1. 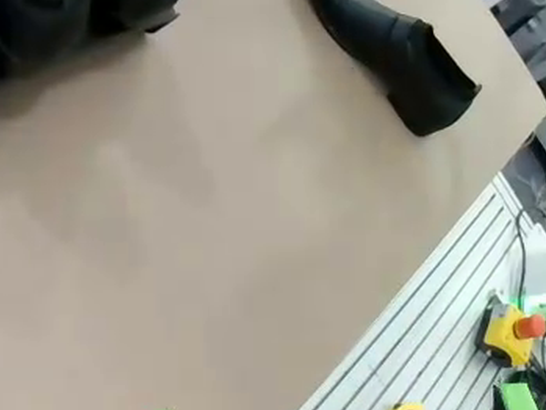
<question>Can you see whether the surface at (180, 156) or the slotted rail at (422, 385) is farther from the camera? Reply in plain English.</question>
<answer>Between the surface at (180, 156) and the slotted rail at (422, 385), the one lying at greater depth is the slotted rail at (422, 385).</answer>
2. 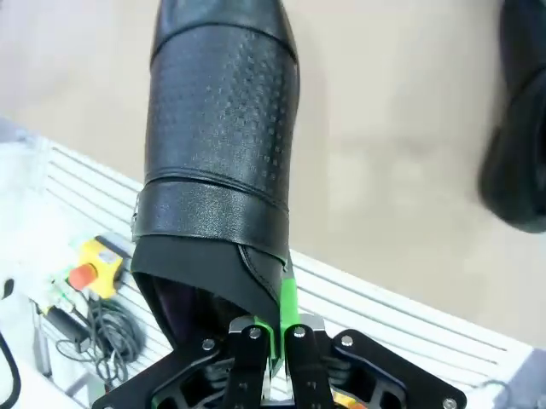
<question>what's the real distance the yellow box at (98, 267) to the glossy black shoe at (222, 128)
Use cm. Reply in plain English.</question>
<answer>A string stretched from the yellow box at (98, 267) to the glossy black shoe at (222, 128) would measure 45.9cm.</answer>
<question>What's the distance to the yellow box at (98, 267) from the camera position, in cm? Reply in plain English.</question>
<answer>The picture puts the yellow box at (98, 267) at a depth of 45.6cm.</answer>
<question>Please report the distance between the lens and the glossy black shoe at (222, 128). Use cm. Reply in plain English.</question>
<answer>The camera sees the glossy black shoe at (222, 128) at a depth of 11.1cm.</answer>
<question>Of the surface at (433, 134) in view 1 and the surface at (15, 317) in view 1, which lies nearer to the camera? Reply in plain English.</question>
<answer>Out of the surface at (433, 134) in view 1 and the surface at (15, 317) in view 1, closest to the camera is the surface at (15, 317) in view 1.</answer>
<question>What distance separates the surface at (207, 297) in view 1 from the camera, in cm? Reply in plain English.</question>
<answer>The picture puts the surface at (207, 297) in view 1 at a depth of 49.2cm.</answer>
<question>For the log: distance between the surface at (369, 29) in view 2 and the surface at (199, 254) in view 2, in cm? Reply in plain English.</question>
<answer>The 3D distance between the surface at (369, 29) in view 2 and the surface at (199, 254) in view 2 comes to 24.2cm.</answer>
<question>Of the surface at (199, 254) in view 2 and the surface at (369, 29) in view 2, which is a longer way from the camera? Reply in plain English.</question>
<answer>When the surface at (199, 254) in view 2 and the surface at (369, 29) in view 2 are compared by camera distance, the farther is the surface at (369, 29) in view 2.</answer>
